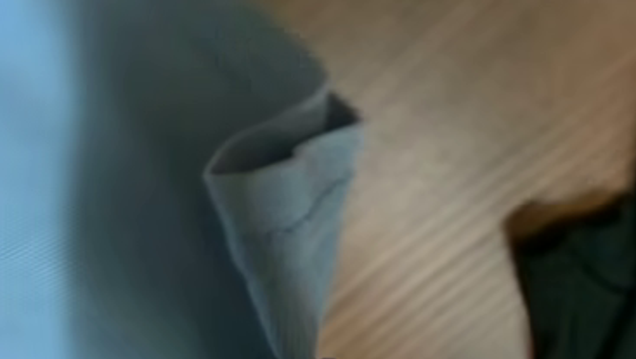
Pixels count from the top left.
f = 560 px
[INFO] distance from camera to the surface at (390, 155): 21.7 cm
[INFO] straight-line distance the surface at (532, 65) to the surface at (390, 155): 6.1 cm
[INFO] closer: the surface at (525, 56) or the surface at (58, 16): the surface at (58, 16)
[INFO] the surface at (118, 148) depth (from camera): 18.3 cm
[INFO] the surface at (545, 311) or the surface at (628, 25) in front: the surface at (628, 25)
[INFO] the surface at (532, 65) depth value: 20.8 cm
